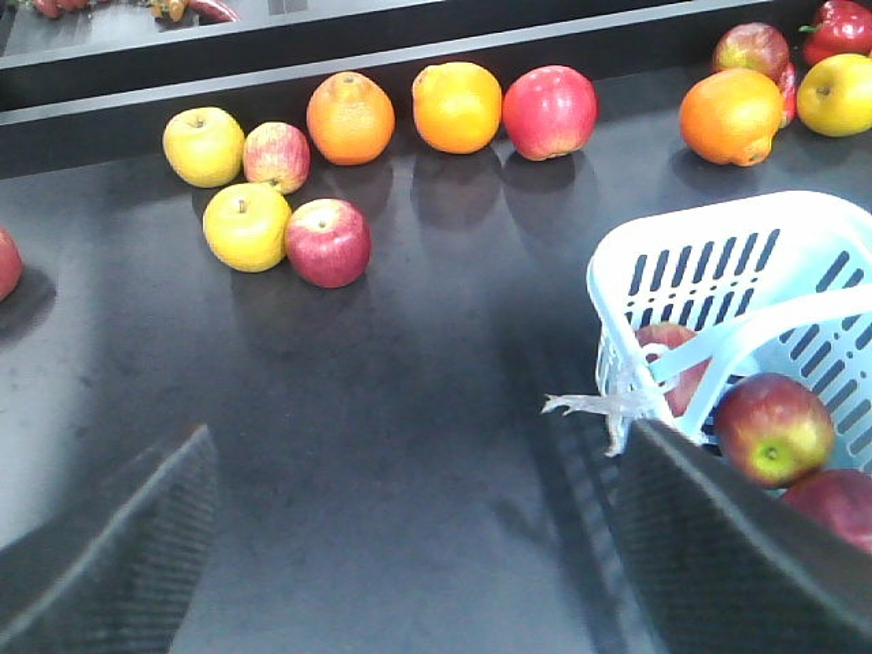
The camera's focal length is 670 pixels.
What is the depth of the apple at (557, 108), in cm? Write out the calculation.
Real size ≈ 9.2 cm
Edge pixels: (505, 126), (596, 96)
Size in pixels = √((596 − 505)² + (126 − 96)²) = 96 px
Depth = focal length × real size ÷ size in pixels = 670 × 9.2 ÷ 96 = 64.2 cm
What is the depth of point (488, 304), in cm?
61.0
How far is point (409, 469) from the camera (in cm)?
51.8
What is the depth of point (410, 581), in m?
0.468
